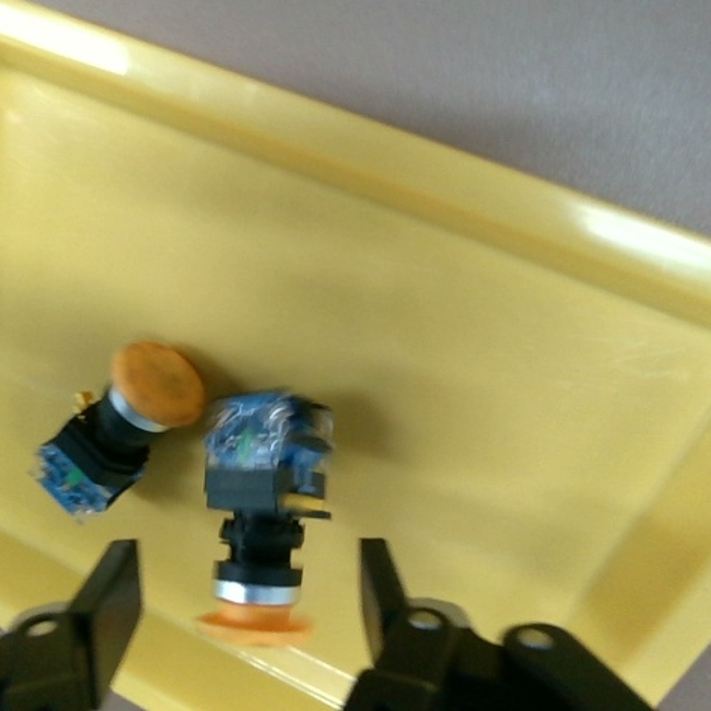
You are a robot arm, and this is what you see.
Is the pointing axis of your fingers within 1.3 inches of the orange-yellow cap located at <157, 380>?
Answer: No.
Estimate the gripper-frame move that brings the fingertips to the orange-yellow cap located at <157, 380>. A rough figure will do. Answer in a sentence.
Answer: The fingertips will meet the orange-yellow cap located at <157, 380> after a gripper-frame move of 0.04 meters to the left, 0.04 meters up and 0.06 meters forward.
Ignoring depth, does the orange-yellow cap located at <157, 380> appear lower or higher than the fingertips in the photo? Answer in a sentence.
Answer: The orange-yellow cap located at <157, 380> is higher in the photo.
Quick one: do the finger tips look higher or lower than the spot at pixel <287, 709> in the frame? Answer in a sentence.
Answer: In the frame, the finger tips appear higher than the spot at pixel <287, 709>.
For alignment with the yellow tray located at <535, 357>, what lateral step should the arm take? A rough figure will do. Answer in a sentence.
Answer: The left/right displacement of the yellow tray located at <535, 357> relative to the tool tip is 0.10 meters to the right.
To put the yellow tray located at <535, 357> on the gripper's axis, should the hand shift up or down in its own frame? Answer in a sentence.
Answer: In gripper coordinates, pointing straight at the yellow tray located at <535, 357> requires the gripper to move up.
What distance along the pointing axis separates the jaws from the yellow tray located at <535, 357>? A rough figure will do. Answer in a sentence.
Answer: The approach-axis offset between the TCP and the yellow tray located at <535, 357> is 0.04 meters.
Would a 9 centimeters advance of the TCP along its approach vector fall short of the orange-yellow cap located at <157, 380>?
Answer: No.
